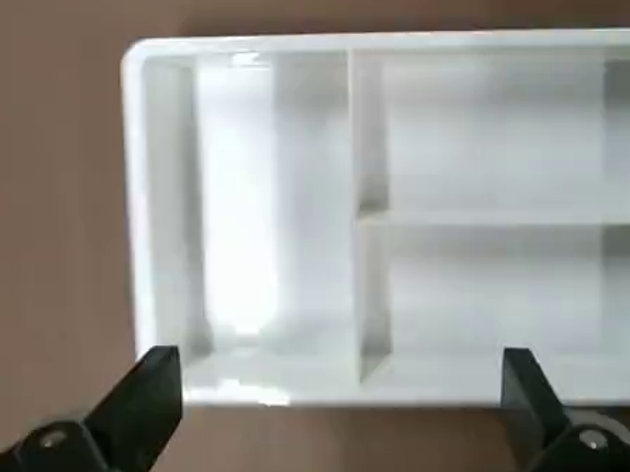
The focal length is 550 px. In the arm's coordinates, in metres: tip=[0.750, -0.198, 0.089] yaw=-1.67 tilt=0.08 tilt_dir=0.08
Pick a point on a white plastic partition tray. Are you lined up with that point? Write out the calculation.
White plastic partition tray: pixel (369, 212)
Where the gripper would land: (360, 286)
Error right in the image ≈ 0.004 m
Error up in the image ≈ 0.033 m
Image right, in the arm's axes = (cos(yaw), sin(yaw)) = (cos(-1.67), sin(-1.67)) = (-0.099, -0.995)
Image up, in the arm's axes = (-sin(yaw), cos(yaw)) = (0.995, -0.099)
Move = error right × image right + error up × image up = 0.004 × (-0.099, -0.995) + 0.033 × (0.995, -0.099) = (0.032, -0.007) m
Target = tip + move = (0.750, -0.198) + (0.032, -0.007) = (0.782, -0.205) m
Length of the move = √(0.032² + (-0.007)²) = 0.033 m
Lined up (within 0.02 m)? 0.033 ≥ 0.02, so no
